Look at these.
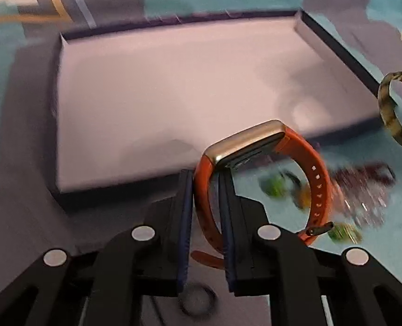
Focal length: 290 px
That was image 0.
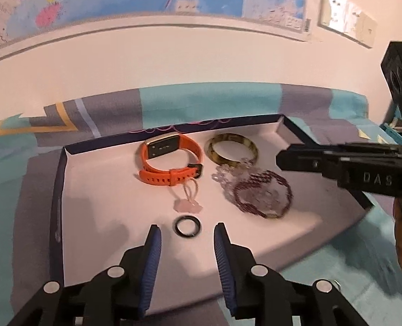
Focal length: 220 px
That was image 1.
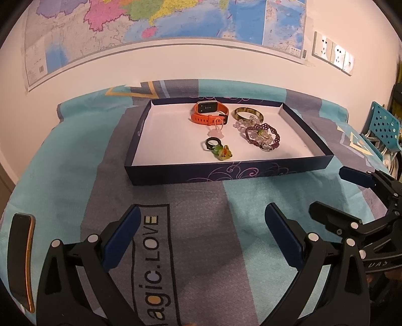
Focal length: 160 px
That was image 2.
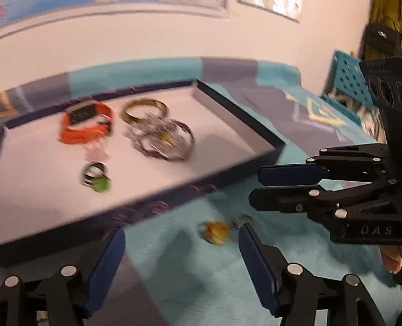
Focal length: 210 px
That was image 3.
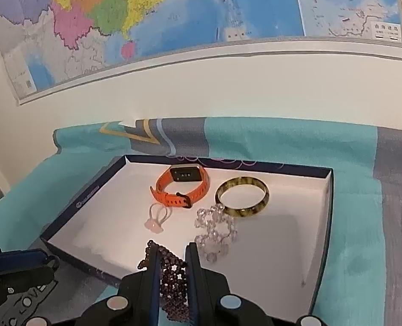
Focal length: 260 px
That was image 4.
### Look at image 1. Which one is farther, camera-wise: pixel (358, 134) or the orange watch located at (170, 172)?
Pixel (358, 134).

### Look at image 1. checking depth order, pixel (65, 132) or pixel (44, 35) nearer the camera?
Pixel (44, 35).

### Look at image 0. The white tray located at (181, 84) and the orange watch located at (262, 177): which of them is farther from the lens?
The white tray.

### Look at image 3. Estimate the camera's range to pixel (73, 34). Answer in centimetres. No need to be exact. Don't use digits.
Twenty-four centimetres.

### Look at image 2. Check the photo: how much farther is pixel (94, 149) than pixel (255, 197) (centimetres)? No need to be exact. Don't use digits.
Five centimetres.

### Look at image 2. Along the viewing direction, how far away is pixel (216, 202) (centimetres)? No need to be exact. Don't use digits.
Sixteen centimetres.

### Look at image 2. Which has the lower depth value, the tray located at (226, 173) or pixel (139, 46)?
The tray located at (226, 173).

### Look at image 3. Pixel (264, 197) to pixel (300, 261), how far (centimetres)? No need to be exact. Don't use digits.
Seven centimetres.

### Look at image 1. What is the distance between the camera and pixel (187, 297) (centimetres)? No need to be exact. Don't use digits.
Fourteen centimetres.

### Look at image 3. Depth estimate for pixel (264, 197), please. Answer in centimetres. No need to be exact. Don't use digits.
Fifteen centimetres.

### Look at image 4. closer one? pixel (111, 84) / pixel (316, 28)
Pixel (316, 28).

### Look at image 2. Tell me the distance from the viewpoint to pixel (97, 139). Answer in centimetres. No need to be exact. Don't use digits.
Twenty-three centimetres.

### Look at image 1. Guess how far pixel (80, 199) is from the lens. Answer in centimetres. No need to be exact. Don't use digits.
Nineteen centimetres.

